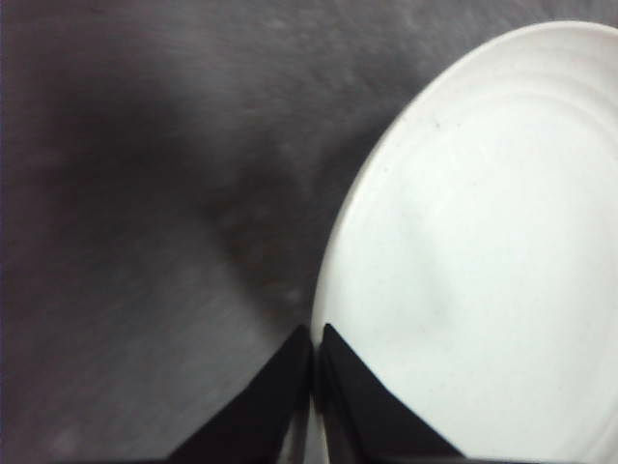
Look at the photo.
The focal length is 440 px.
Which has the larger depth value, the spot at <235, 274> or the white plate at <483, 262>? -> My answer is the spot at <235, 274>.
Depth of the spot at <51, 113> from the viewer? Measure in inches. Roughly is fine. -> I'd say 9 in.
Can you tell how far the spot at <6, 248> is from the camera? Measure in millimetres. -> I'd say 211 mm.
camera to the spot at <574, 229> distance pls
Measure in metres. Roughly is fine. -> Looks like 0.17 m.
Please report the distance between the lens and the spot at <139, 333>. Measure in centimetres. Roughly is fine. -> The depth is 22 cm.
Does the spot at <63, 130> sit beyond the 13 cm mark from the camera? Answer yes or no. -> Yes.
